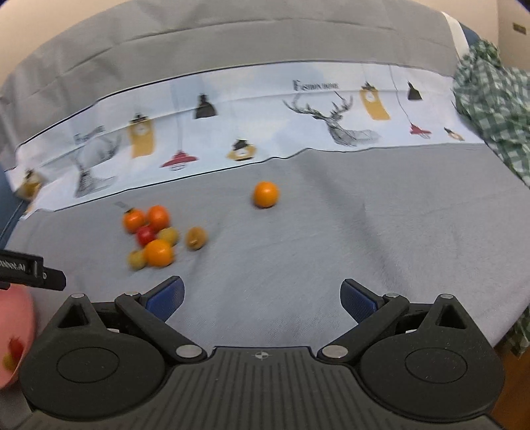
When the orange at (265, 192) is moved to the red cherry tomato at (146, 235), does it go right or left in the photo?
Left

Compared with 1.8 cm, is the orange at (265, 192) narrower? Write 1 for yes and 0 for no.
0

